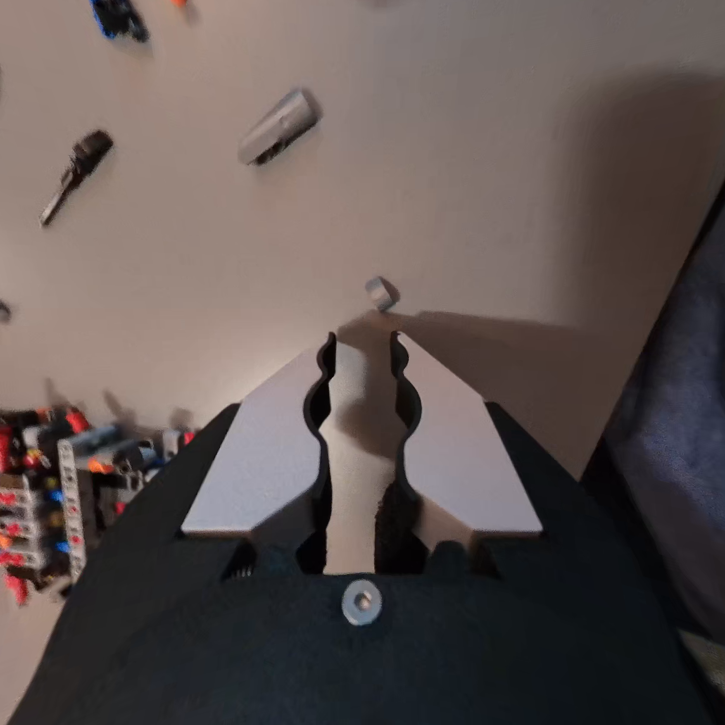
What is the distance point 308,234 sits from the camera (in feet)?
0.512

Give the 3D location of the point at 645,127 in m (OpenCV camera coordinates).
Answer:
(0.108, -0.089, 0.128)

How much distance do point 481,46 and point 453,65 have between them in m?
0.012

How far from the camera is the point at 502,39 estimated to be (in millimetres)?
133

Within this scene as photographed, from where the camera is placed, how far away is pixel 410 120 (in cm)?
14.3

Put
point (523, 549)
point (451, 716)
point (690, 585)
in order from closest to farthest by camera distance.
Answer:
point (451, 716) → point (523, 549) → point (690, 585)

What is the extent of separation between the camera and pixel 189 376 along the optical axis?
6.92 inches

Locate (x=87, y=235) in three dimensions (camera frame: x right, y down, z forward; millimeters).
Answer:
(-142, -66, 176)

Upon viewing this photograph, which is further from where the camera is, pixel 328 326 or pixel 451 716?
pixel 328 326

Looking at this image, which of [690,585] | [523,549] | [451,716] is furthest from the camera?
[690,585]

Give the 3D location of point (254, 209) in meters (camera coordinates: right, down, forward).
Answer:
(-0.051, -0.072, 0.159)

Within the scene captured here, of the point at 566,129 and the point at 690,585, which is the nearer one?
the point at 566,129

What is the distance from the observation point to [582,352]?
141mm

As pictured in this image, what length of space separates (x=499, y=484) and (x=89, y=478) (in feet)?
0.648

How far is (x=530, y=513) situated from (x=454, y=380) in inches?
1.79

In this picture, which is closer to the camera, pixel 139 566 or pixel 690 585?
pixel 139 566

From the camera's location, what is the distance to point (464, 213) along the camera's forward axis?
0.143 metres

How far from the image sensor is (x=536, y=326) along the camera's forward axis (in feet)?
0.470

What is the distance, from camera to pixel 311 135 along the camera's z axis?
15.1 centimetres

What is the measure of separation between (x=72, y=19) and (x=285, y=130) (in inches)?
4.82

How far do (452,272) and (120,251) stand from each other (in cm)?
16.7

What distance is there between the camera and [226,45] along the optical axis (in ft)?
0.499

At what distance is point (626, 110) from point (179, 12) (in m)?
0.194
